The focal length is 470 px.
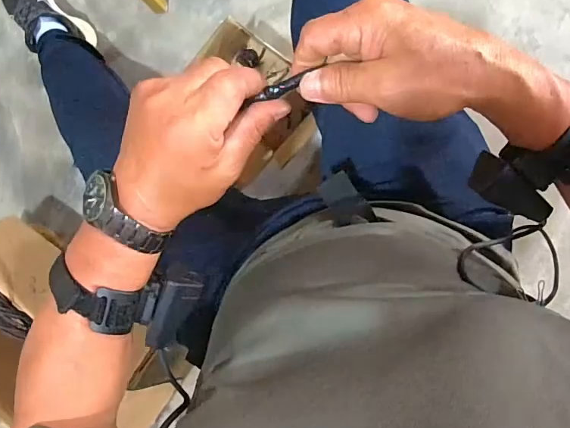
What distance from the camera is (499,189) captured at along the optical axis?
0.992 ft

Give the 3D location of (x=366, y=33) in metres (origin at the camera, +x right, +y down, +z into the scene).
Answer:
(0.048, -0.103, 0.250)

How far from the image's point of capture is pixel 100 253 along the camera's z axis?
299 mm

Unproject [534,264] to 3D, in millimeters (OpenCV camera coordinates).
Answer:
(551, 124, 924)

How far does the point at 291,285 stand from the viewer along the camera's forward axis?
347 mm

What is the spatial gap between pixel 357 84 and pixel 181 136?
10.7 cm

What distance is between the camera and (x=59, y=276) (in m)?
0.305

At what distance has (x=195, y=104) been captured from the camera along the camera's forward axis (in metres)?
0.253

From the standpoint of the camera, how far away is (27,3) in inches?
29.72

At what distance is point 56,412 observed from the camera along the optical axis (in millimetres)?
291

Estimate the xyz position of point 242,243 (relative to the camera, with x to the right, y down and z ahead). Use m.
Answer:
(-0.047, 0.033, 0.512)

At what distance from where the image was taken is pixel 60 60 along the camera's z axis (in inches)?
29.90

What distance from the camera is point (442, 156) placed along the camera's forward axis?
17.64 inches

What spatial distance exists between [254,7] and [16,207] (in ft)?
2.340
